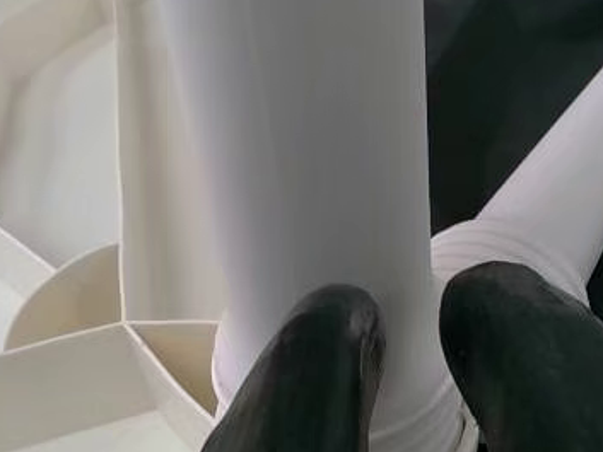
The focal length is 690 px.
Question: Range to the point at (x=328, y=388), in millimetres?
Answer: approximately 69 millimetres

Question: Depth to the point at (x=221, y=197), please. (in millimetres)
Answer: approximately 96 millimetres

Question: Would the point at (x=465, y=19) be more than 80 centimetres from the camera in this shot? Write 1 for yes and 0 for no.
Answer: 0

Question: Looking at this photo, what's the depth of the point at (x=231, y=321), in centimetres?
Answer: approximately 11.2 centimetres

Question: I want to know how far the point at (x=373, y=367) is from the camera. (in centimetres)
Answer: approximately 8.4 centimetres

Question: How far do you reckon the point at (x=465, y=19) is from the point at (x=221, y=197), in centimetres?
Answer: approximately 38.6 centimetres

